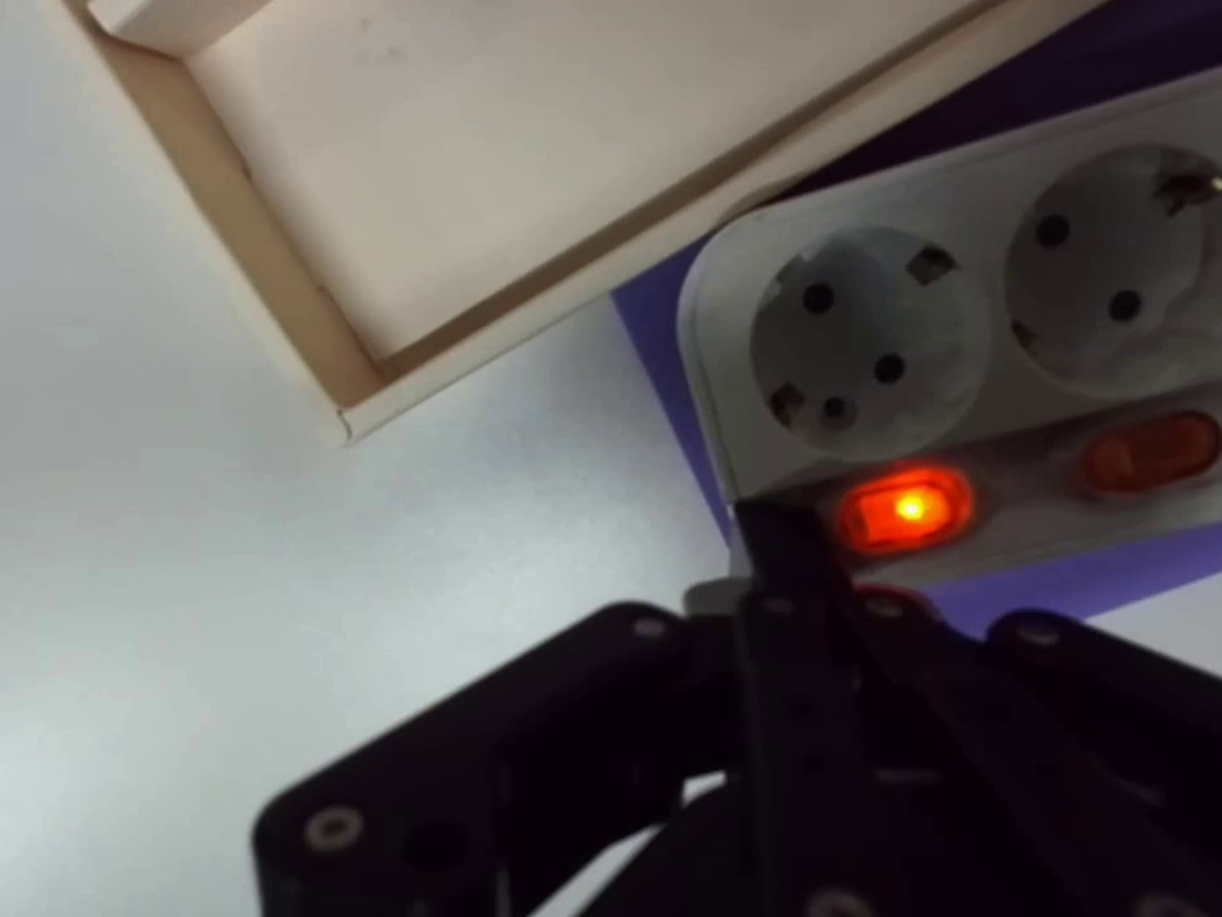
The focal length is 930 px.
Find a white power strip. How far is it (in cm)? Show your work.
Pixel: (1147, 259)
Edges: (1034, 126), (1152, 533)
Size in the image = √((1152 - 1034)² + (533 - 126)²) = 424 px
Real size ≈ 7.2 cm
Depth = focal length × real size / size in the image = 930 × 7.2 / 424 = 15.8 cm
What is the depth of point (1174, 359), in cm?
15.5
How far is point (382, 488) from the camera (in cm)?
21.8
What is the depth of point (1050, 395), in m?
0.16
